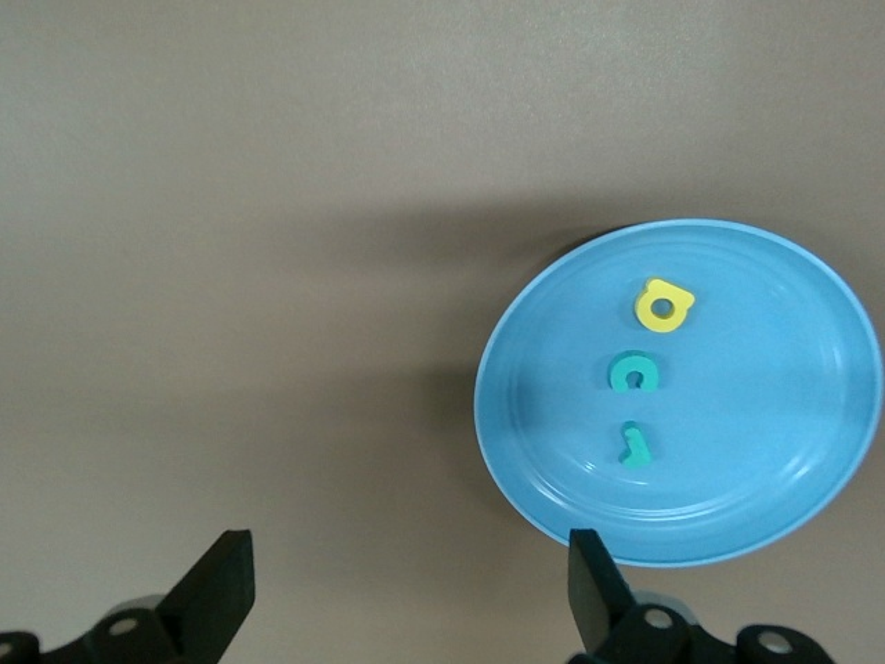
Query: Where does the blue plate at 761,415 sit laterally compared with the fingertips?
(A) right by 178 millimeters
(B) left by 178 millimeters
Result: A
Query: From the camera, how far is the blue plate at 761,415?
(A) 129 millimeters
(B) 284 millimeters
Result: B
